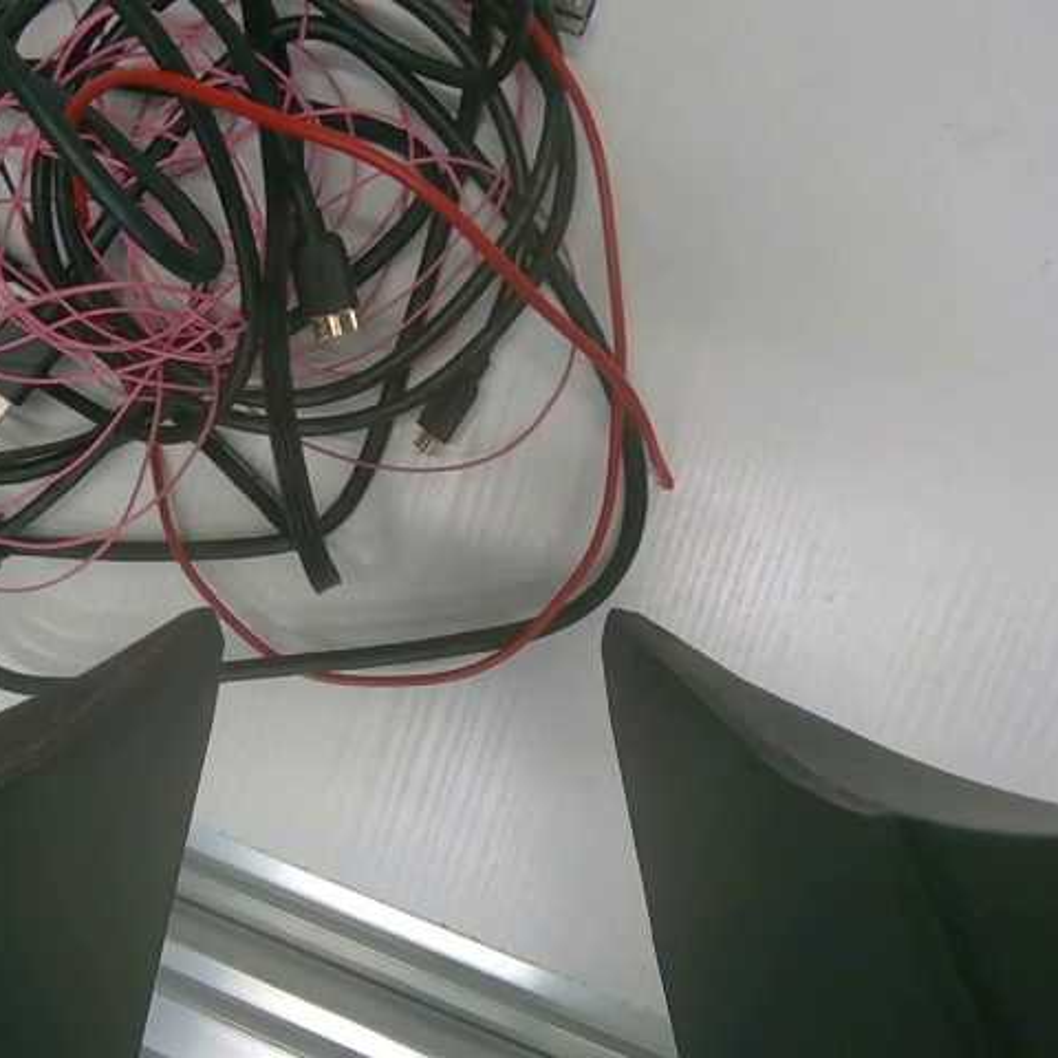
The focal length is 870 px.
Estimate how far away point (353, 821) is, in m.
0.272
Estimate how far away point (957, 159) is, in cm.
24.1
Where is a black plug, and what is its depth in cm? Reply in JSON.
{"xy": [325, 281], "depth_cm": 23.7}
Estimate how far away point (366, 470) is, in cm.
26.3
